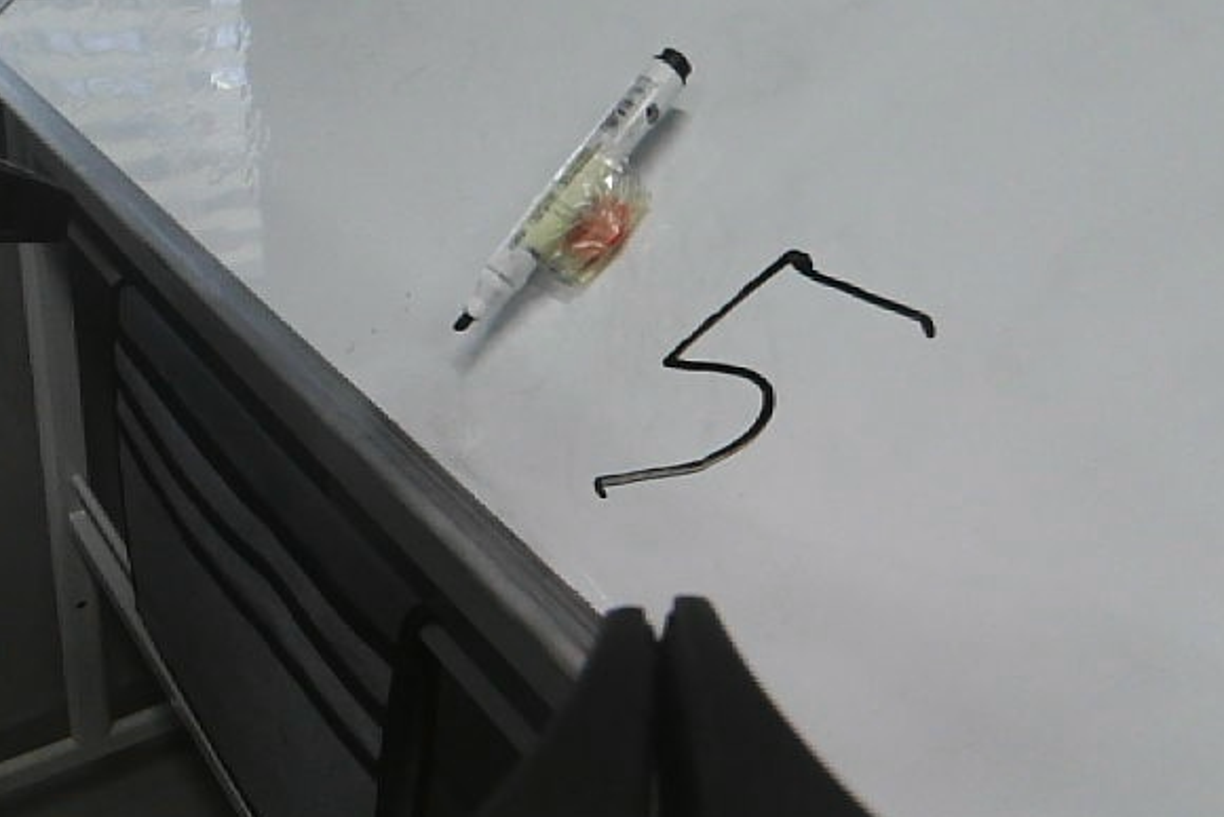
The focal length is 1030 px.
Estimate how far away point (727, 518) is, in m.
0.32
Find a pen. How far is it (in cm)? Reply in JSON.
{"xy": [539, 241], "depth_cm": 37.7}
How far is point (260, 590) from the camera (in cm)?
61.6
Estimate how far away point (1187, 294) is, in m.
0.29
